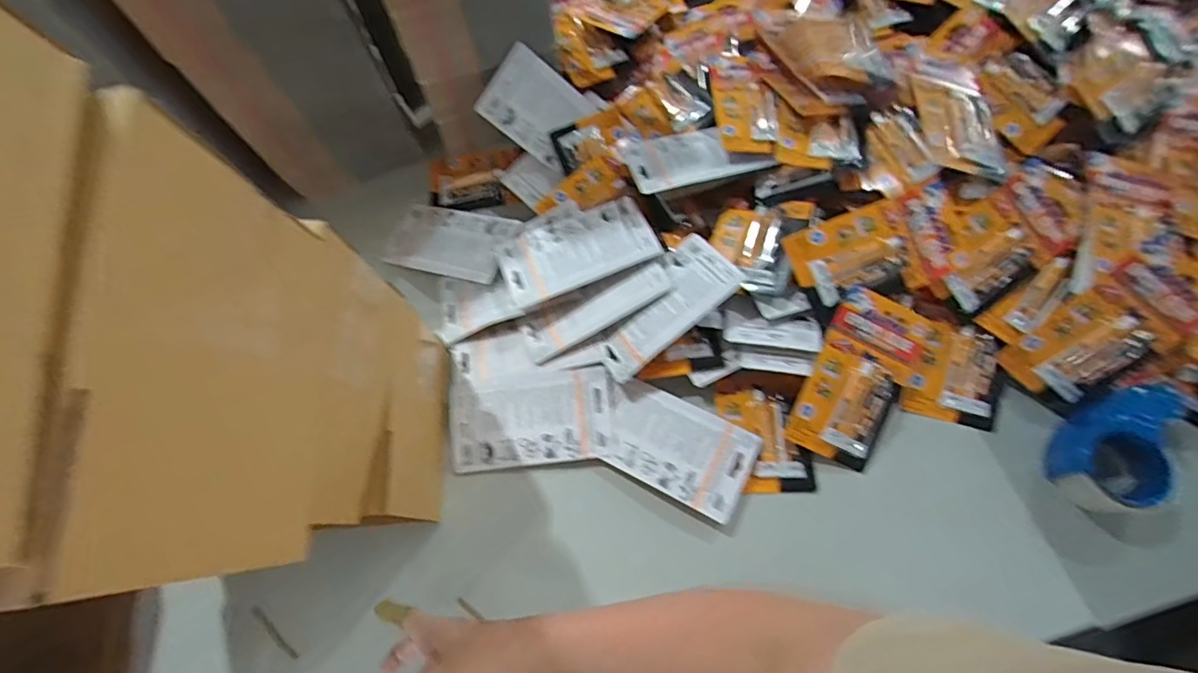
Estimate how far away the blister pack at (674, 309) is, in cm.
65.1
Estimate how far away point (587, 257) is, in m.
0.677
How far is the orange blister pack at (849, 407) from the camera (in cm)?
60.1
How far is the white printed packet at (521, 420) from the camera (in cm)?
63.8
